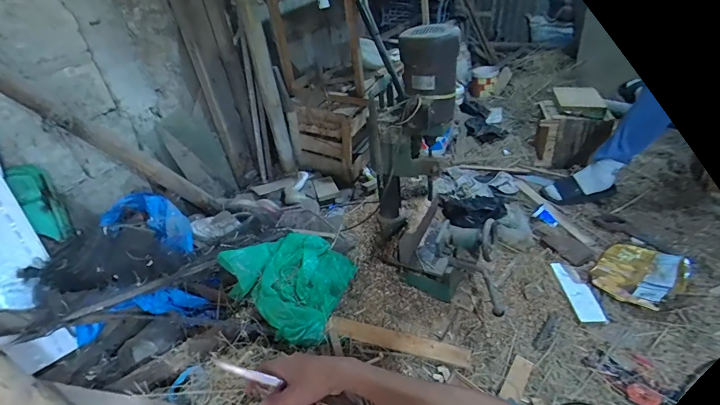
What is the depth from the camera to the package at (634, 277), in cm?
118.4
